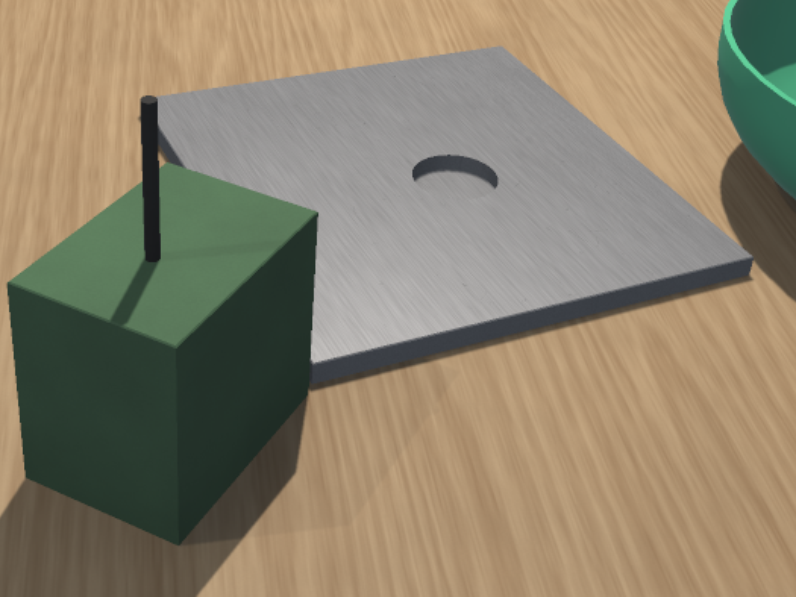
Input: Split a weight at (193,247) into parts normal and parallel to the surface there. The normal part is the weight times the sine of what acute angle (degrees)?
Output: 90 degrees
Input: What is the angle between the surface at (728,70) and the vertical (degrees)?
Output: 5 degrees
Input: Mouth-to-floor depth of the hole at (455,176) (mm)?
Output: 8mm
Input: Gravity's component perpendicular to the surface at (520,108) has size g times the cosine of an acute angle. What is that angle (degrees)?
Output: 0 degrees
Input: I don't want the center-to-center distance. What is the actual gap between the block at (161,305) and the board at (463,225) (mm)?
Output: 6mm
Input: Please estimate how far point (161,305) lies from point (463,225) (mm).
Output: 202mm
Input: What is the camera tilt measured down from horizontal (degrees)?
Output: 36 degrees
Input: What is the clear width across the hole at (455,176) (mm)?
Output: 39mm
